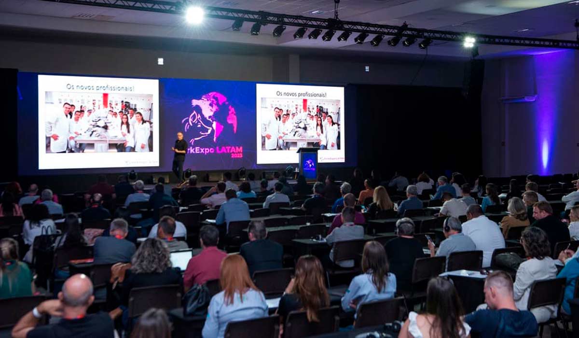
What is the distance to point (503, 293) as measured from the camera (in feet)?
13.7

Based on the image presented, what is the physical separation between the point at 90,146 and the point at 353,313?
13829mm

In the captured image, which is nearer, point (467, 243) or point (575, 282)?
point (575, 282)

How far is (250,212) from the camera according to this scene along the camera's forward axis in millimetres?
10891

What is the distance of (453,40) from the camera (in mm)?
17328

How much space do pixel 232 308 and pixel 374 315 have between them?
990 millimetres

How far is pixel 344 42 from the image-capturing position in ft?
65.4

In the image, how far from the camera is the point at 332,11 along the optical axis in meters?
16.4

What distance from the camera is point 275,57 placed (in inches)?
858

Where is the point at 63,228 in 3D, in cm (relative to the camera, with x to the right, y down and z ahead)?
(-258, 68, 779)

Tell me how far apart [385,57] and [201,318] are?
1940 cm

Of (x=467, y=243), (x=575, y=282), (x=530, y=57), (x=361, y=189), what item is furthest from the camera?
(x=530, y=57)

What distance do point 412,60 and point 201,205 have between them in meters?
14.2

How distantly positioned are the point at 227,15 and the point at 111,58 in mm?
5865

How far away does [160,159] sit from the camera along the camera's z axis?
19.2 meters

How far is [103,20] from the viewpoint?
56.4 ft

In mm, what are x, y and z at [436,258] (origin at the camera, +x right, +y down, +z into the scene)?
(1411, 852, 6512)

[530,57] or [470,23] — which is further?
[530,57]

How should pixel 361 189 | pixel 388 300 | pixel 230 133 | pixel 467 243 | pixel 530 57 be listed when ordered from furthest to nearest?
pixel 530 57 → pixel 230 133 → pixel 361 189 → pixel 467 243 → pixel 388 300

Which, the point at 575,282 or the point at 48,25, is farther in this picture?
the point at 48,25

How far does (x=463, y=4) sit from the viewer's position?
1505 cm

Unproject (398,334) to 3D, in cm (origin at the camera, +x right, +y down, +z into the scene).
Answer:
(66, 100, 412)

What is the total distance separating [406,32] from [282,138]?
5.47 metres
